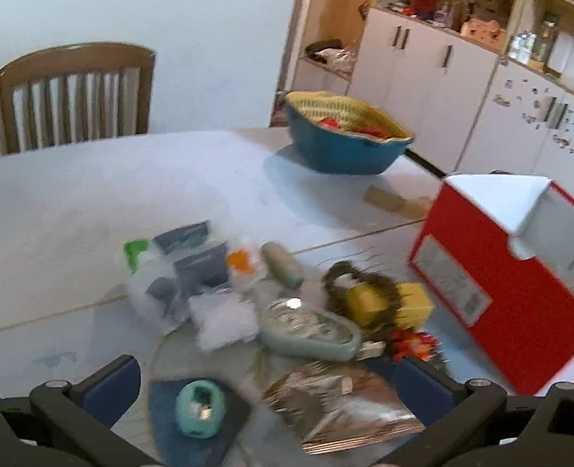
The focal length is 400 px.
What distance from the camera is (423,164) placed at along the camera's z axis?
2.36m

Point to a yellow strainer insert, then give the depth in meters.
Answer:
(349, 111), 0.635 meters

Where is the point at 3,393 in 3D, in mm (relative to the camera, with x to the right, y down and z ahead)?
(-195, 106, 204)

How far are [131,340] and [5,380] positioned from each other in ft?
0.34

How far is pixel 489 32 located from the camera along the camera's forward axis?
187.1 cm

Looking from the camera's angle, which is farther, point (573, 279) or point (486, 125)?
point (486, 125)

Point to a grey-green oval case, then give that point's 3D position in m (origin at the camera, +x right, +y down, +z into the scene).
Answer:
[308, 329], at (0.016, 0.072, 0.290)

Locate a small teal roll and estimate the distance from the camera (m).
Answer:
(199, 409), 0.223 m

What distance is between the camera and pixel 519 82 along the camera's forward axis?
5.554 ft

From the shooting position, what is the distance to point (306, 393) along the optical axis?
0.21 meters

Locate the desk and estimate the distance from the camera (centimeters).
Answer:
(8, 239), 31.7 centimeters

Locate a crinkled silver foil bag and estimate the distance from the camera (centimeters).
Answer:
(342, 412), 19.6 centimeters

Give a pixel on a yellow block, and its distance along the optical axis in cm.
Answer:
[385, 305], 31.2 cm

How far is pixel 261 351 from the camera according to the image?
292mm

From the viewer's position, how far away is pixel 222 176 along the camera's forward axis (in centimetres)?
49.0

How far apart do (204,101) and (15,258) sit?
3.376 ft

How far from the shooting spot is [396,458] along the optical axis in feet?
0.20

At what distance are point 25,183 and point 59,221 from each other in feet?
0.32

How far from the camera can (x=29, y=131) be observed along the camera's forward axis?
90.7 cm

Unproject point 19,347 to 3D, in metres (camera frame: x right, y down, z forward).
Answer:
(-0.199, 0.081, 0.237)

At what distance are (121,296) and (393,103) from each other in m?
2.43

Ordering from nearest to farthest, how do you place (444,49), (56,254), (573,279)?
1. (56,254)
2. (573,279)
3. (444,49)

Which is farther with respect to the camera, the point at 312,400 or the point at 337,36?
the point at 337,36
